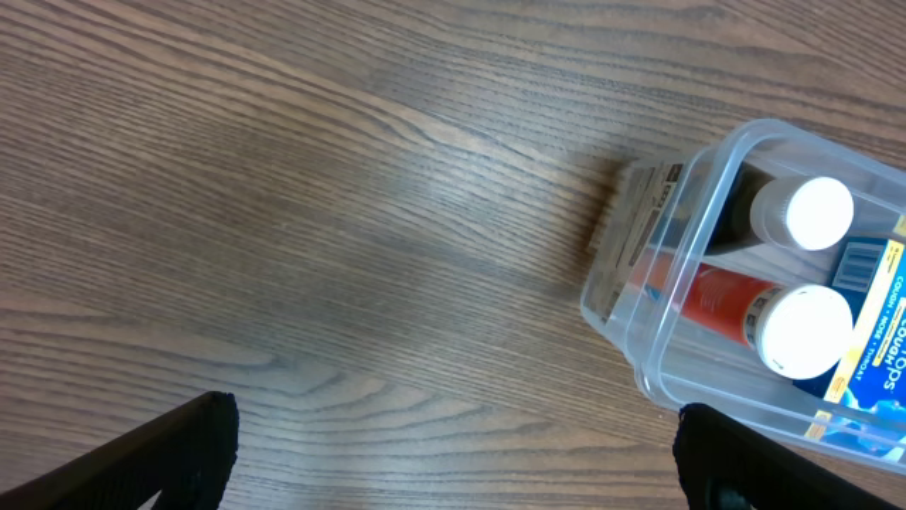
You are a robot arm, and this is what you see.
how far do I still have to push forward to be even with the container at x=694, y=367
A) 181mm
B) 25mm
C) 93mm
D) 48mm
A)
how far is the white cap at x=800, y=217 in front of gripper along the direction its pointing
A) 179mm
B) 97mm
B)
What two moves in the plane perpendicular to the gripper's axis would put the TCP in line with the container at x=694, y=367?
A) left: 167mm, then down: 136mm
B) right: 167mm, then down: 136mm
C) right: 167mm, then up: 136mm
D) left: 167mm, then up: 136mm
B)
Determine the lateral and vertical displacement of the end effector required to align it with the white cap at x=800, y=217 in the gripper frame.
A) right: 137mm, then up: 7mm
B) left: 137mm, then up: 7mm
A)
